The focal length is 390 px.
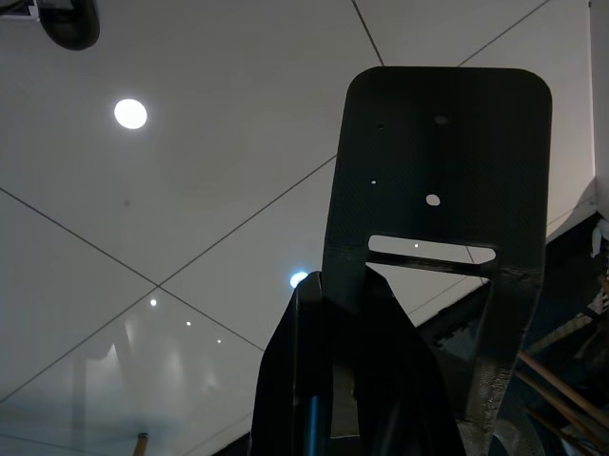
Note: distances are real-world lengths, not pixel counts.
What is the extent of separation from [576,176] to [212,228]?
0.873 m

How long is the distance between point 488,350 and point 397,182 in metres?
0.045

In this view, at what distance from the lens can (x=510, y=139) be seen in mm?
86

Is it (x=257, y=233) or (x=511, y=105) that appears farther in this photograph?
(x=257, y=233)

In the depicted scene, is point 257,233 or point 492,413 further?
point 257,233

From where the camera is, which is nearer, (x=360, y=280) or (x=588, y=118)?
(x=360, y=280)

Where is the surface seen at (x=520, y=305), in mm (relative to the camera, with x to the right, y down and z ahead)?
(47, 18, 84)

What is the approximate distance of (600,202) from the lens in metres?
1.037

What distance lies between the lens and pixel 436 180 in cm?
8.6

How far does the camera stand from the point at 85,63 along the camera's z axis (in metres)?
0.527

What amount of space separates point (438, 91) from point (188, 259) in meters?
0.712

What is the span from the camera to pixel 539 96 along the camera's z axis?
8.7 centimetres

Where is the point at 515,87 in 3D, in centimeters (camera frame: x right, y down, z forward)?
(4.9, -3.2, 9.0)

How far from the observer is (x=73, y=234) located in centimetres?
68.2

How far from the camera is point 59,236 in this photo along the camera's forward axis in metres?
0.683

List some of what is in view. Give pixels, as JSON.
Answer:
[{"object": "ceiling", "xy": [190, 190]}]

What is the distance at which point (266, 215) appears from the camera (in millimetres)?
754
